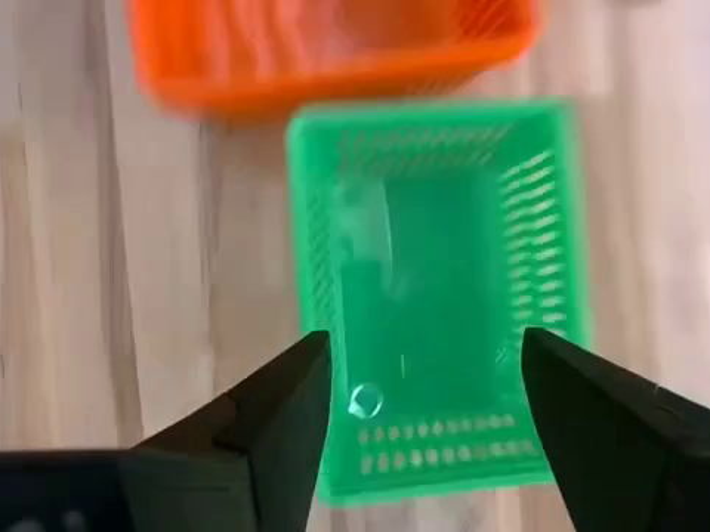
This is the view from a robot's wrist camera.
Next: point (635,105) or point (292,408), which is closer to the camera?
a: point (292,408)
b: point (635,105)
a: point (292,408)
Can you tell me whether point (545,232) or point (228,206) is closer to the camera?
a: point (545,232)
b: point (228,206)
a: point (545,232)
i need the depth for point (19,220)
a: 251 mm
b: 1188 mm
c: 2585 mm
d: 546 mm
a: 251 mm
